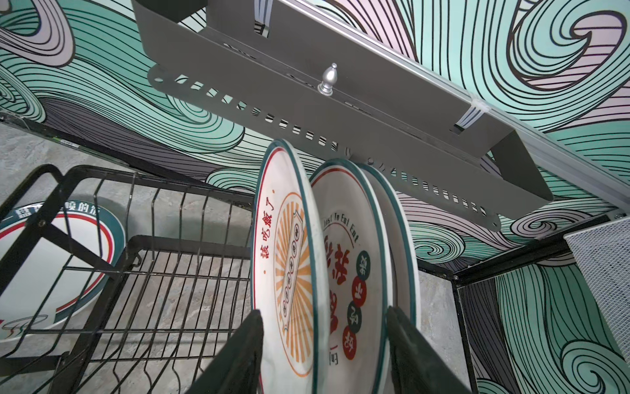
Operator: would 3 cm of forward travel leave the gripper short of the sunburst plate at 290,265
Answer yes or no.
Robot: yes
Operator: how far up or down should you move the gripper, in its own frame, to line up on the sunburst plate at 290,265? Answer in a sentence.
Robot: The gripper should go 2.4 cm down.
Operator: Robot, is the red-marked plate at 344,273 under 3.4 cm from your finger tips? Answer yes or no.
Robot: no
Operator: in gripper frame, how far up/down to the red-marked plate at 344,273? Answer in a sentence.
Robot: Shift 2.3 cm down.
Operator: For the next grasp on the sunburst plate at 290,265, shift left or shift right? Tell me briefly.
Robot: Going by the photo, left.
